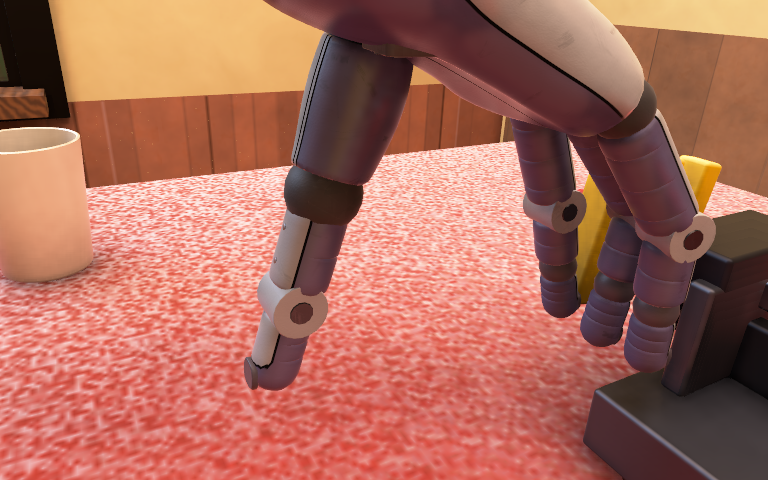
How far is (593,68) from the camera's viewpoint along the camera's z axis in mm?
134

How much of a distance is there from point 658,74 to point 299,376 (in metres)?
2.126

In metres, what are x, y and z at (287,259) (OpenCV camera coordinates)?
(-0.030, 0.006, 0.174)

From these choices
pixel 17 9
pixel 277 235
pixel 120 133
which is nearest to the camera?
pixel 277 235

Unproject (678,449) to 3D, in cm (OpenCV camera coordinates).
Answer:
(10.0, 7.1, 19.1)

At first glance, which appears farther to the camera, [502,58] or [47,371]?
[47,371]

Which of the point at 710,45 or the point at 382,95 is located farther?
the point at 710,45

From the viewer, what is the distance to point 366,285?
1.135 ft

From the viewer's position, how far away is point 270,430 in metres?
0.231

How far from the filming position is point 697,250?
7.01 inches

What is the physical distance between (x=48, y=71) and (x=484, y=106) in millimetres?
2071

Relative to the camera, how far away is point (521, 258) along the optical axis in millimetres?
389

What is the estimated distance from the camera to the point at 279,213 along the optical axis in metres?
0.448

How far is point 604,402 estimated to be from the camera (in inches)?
8.49

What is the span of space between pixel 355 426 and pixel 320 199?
11.3cm

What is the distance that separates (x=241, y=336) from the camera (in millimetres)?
291

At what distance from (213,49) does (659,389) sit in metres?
2.146

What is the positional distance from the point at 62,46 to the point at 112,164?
1.385 ft

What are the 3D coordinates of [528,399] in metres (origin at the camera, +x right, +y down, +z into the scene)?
(0.065, 0.072, 0.255)

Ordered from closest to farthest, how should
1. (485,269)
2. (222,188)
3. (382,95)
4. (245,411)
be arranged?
(382,95) < (245,411) < (485,269) < (222,188)

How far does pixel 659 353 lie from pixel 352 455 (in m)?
0.119

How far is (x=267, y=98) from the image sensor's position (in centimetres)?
225.0

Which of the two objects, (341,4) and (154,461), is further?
(154,461)
